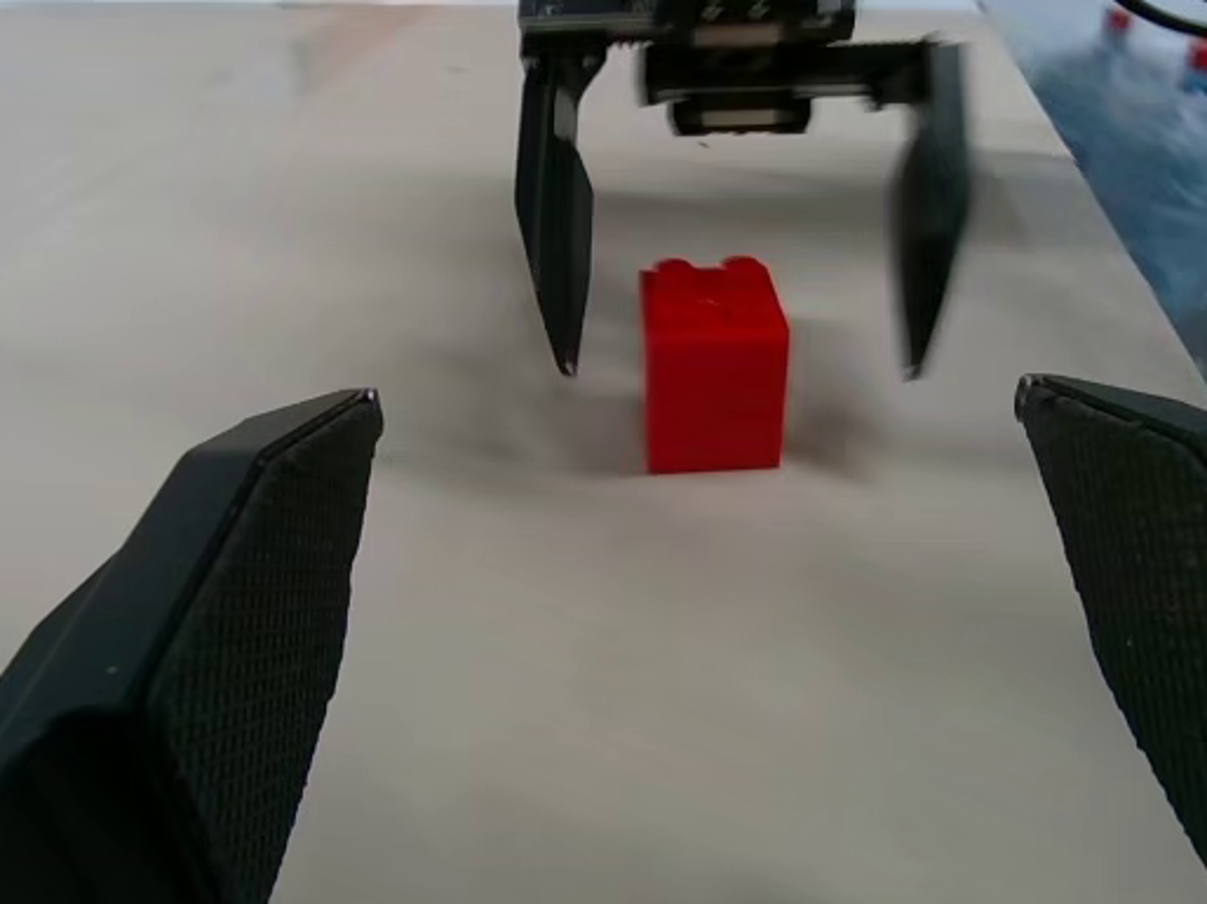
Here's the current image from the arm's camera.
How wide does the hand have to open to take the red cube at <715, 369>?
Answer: Approx. 3.1 cm
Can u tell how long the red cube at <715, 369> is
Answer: Approx. 4.6 cm
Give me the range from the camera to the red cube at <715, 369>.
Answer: Approx. 19.5 cm
